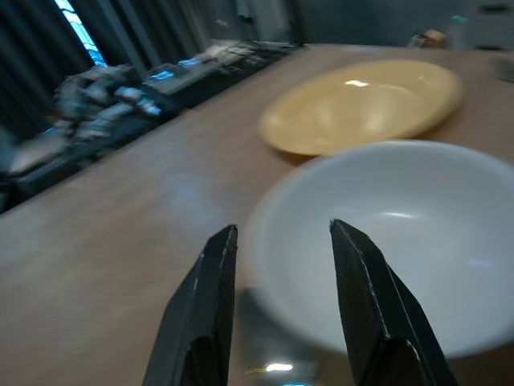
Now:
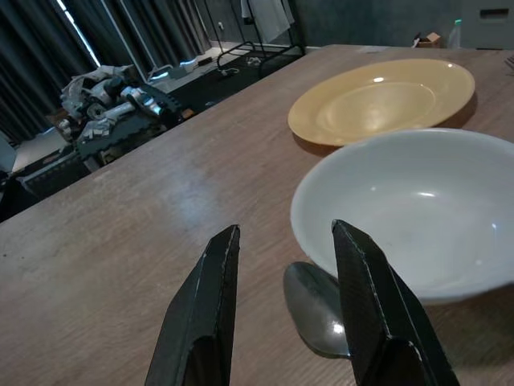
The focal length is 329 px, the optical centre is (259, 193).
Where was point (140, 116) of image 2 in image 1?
[134, 116]
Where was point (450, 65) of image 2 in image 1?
[436, 68]
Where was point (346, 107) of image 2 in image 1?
[326, 112]
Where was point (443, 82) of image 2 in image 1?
[428, 86]
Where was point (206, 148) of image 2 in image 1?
[181, 155]
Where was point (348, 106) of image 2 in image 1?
[329, 111]
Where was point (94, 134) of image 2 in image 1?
[88, 135]
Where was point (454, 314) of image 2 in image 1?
hidden
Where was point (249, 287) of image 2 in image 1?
hidden
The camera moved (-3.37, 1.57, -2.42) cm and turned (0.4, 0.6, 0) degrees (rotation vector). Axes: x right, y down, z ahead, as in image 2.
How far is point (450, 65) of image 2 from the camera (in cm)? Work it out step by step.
Match in image 1: (436, 68)
Lens distortion: small
With the camera's turn undone = (436, 68) rotated by (-0.4, -0.6, 0) degrees = (431, 71)
Disparity in x = 431 − 450 = -19 px
Pixels from centre = 431 − 259 = 172 px
Depth = (focal length × move right − pixels from centre × move ahead) ÷ disparity = (329 × (-3.37) − 172 × (-2.42)) ÷ (-19) = (-1108.73 − (-416.24)) ÷ (-19) = -692.49 ÷ (-19) = 36.4 cm
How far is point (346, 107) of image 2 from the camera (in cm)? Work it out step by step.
Match in image 1: (326, 112)
Lens distortion: small
With the camera's turn undone = (326, 112) rotated by (-0.4, -0.6, 0) degrees = (322, 115)
Disparity in x = 322 − 346 = -24 px
Pixels from centre = 322 − 259 = 63 px
Depth = (focal length × move right − pixels from centre × move ahead) ÷ disparity = (329 × (-3.37) − 63 × (-2.42)) ÷ (-24) = (-1108.73 − (-152.46)) ÷ (-24) = -956.27 ÷ (-24) = 39.8 cm
